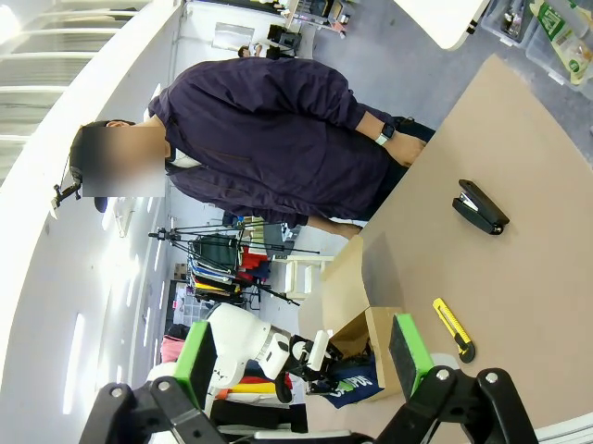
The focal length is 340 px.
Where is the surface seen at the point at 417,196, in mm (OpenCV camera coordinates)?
(268, -73, 710)

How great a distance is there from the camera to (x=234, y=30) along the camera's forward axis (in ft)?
14.305

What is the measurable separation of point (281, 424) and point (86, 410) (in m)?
2.802

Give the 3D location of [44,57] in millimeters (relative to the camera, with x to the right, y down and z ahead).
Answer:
(-2950, -2015, 2754)

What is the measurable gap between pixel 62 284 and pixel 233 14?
13.735ft

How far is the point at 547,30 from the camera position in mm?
904

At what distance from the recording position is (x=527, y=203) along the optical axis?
0.426 m

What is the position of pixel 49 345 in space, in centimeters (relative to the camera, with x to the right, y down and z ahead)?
(-224.7, 105.9, 233.5)

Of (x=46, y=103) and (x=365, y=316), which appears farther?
(x=46, y=103)

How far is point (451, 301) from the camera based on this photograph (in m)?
0.567

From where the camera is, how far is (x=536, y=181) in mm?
412

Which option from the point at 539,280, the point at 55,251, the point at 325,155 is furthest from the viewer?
the point at 55,251

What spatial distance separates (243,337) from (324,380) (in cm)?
21.4

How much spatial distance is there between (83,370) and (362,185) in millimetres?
3932

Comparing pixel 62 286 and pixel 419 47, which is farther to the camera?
pixel 62 286

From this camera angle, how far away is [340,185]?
3.053ft

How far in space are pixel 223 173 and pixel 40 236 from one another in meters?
2.311

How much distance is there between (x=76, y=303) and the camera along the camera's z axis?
302.5cm

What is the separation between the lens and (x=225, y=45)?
4.559 meters

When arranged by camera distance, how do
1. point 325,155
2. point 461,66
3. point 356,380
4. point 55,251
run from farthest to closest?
point 55,251 → point 461,66 → point 325,155 → point 356,380

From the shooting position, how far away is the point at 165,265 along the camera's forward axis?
5.488 meters

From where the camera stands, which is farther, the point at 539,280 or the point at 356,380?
the point at 356,380

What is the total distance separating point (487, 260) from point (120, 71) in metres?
3.643
